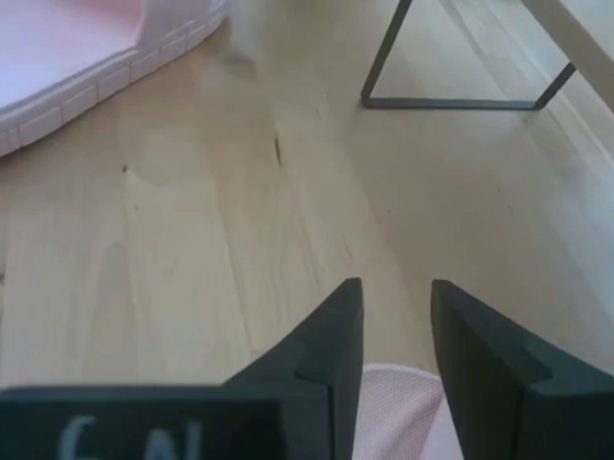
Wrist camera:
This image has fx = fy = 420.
| measured fingertip distance to the pink slide at (x=53, y=53) | 9.5 inches. |
